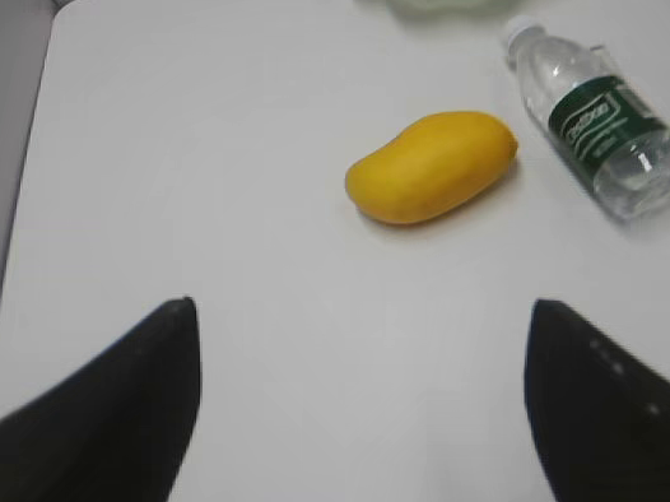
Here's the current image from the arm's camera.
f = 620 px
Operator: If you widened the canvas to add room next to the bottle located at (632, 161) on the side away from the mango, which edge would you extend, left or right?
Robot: Right.
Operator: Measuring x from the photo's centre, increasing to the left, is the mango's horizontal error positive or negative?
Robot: Negative.
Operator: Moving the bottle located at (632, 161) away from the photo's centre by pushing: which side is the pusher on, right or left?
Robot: Left.
